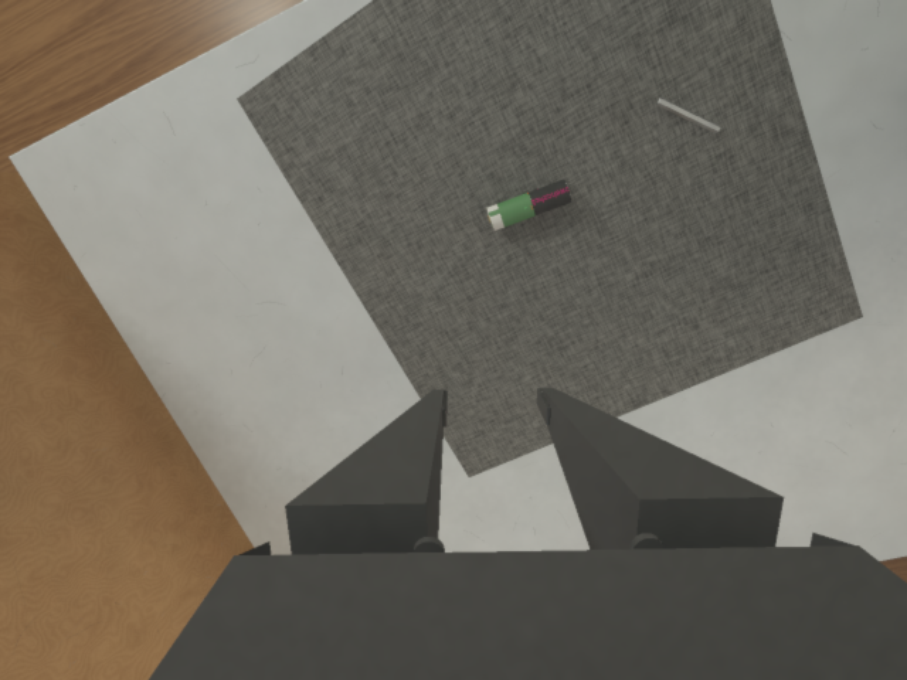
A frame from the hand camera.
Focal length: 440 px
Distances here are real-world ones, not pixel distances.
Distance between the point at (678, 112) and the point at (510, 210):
0.15 m
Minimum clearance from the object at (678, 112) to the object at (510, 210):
0.09 m
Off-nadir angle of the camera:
19°
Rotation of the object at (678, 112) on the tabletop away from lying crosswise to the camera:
23°
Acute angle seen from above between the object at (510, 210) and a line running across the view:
20°
